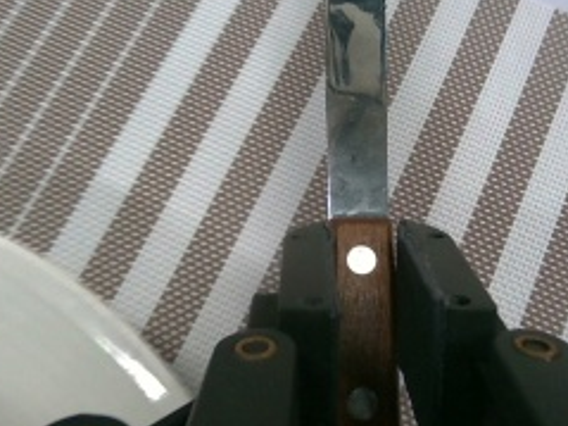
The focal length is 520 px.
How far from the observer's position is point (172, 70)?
159 mm

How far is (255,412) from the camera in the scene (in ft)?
0.188

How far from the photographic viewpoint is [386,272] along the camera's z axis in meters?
0.090

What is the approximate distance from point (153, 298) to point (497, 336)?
0.314ft

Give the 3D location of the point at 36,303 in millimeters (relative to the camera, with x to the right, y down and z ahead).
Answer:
(-49, 18, 106)

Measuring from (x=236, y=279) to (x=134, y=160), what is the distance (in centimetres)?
4.6

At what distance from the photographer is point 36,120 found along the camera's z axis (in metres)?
0.156

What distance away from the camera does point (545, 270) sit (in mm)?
137

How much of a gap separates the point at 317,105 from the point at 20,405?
10.6 centimetres

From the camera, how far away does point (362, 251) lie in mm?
92

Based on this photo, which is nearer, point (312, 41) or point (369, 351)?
point (369, 351)

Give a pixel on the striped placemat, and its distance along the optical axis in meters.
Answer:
[108,103], 0.157 meters

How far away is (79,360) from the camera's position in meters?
0.103

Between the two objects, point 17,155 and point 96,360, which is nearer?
point 96,360

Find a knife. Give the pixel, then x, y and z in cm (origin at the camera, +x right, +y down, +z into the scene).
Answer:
[357,94], at (1.5, -2.4, 10.4)

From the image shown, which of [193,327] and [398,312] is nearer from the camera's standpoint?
[398,312]

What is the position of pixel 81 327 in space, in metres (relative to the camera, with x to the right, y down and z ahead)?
(-0.040, 0.023, 0.103)

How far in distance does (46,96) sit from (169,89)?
0.121 ft

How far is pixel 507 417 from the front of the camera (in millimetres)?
60
